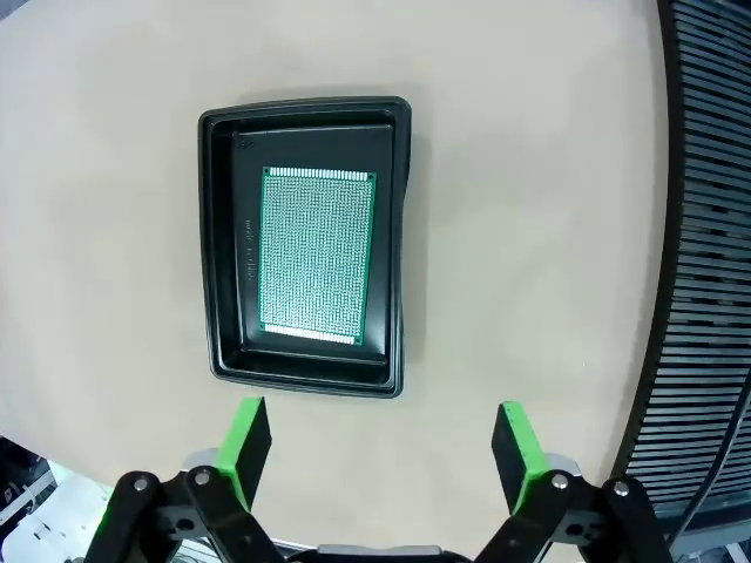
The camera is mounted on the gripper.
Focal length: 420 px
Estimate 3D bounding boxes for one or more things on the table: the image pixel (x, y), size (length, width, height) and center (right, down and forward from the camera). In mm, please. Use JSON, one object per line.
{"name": "black plastic tray", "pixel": [236, 143], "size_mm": [188, 138, 30], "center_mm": [-47, -22, 272]}

